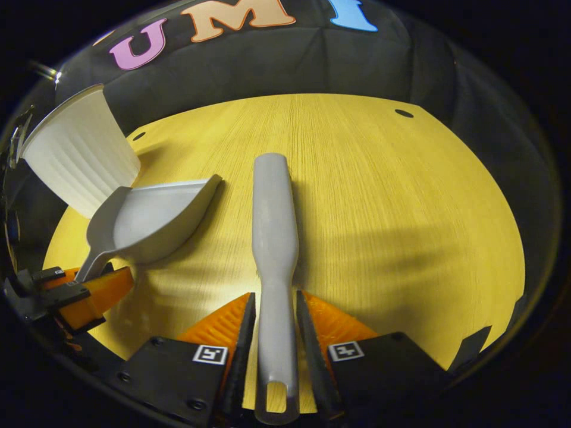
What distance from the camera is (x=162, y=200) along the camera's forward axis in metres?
0.246

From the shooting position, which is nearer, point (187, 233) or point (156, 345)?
point (156, 345)

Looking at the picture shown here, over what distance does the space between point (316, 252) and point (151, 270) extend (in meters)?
0.184

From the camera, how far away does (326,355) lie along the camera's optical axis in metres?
0.065

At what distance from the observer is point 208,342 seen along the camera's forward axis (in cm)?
7.1

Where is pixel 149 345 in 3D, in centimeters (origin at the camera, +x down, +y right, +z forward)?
(6.7, -6.1, 5.2)

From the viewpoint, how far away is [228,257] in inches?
7.21

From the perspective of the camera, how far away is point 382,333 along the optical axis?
123mm

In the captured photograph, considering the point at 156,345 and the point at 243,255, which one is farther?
the point at 243,255

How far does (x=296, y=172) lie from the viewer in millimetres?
250

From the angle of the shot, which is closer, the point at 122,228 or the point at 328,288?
the point at 328,288

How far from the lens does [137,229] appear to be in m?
0.214

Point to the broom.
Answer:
[274, 226]

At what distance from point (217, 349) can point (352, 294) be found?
0.127 metres

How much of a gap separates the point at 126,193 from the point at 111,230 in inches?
3.36

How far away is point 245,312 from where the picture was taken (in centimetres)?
10.5

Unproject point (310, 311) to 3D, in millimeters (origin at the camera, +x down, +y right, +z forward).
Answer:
(69, 18, 110)

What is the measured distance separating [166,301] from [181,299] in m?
0.021
